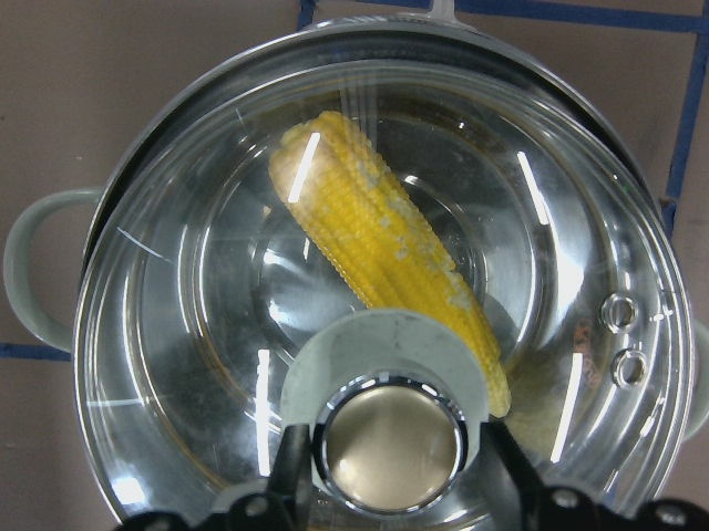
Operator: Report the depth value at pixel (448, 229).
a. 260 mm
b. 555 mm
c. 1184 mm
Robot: a
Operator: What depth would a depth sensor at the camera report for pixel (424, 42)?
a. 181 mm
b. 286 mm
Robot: a
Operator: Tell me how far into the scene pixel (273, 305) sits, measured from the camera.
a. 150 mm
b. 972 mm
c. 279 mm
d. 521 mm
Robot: c
